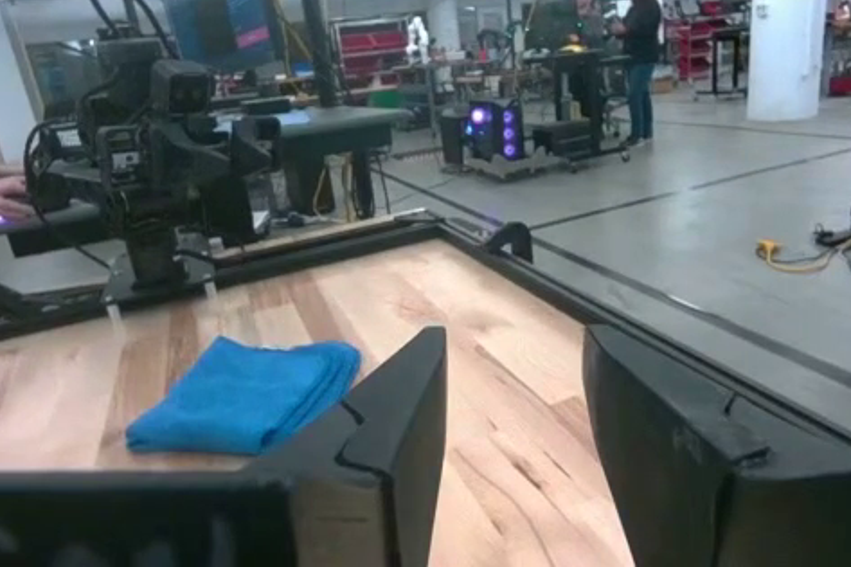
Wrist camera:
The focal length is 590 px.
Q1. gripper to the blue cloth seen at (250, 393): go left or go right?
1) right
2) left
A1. 2) left

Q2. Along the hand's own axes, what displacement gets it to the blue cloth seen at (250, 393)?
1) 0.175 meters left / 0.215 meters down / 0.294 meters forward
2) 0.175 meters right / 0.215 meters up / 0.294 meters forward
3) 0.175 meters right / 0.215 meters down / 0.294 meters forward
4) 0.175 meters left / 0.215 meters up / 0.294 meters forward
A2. 1) 0.175 meters left / 0.215 meters down / 0.294 meters forward

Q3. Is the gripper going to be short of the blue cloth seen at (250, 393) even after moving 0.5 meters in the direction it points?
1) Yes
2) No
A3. 2) No

